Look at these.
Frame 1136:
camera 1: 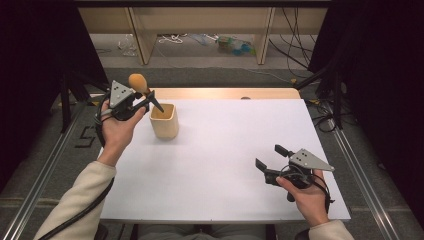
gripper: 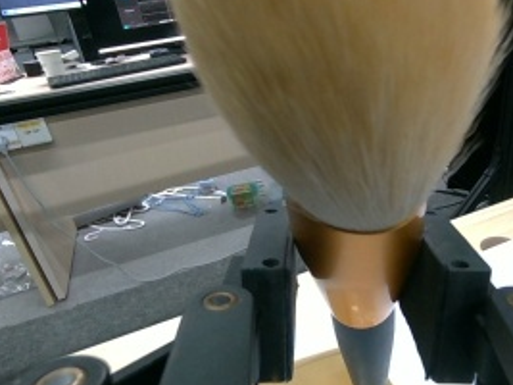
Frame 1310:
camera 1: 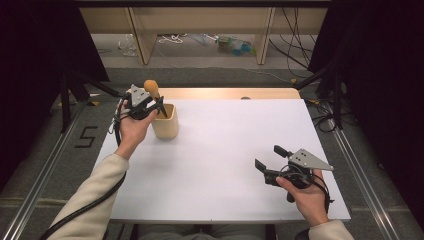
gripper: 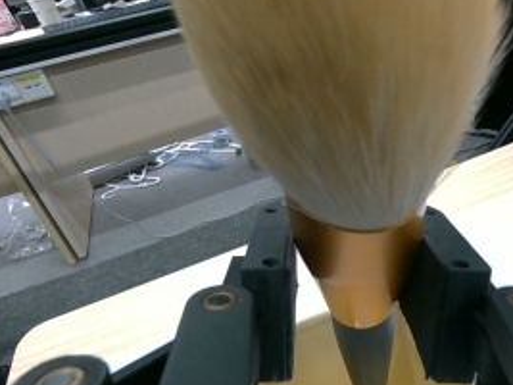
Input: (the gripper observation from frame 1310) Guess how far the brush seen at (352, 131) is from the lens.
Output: ~0.06m
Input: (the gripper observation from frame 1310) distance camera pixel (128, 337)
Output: ~0.36m
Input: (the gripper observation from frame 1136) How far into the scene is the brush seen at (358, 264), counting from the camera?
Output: ~0.08m
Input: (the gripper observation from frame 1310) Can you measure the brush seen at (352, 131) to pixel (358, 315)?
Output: ~0.05m
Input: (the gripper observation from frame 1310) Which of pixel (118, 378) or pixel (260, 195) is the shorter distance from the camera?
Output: pixel (118, 378)
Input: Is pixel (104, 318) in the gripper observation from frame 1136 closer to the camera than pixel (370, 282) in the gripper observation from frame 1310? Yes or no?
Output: no
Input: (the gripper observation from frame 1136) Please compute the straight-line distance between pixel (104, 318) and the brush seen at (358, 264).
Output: ~1.51m
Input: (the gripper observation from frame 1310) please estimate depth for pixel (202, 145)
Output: ~2.16m
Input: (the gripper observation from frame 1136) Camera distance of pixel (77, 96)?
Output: ~0.91m
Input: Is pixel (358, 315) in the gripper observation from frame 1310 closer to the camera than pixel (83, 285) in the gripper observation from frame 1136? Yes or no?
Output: yes
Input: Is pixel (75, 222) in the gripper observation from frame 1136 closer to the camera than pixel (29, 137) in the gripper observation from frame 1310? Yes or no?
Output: no
